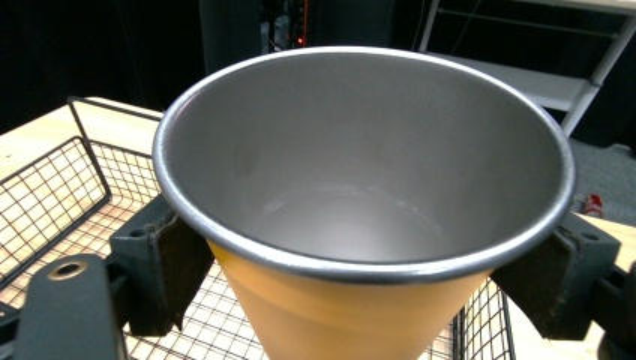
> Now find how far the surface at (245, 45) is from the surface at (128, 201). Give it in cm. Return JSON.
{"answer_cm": 126.7}
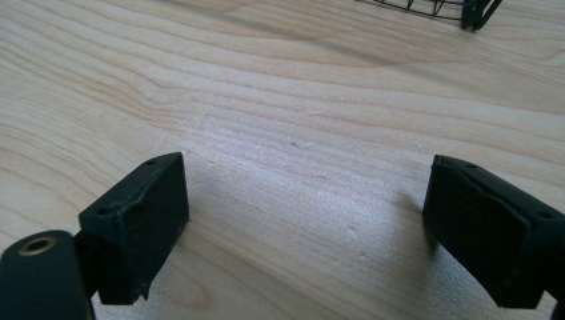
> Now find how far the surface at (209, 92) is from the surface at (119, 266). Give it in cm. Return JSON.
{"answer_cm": 8.2}
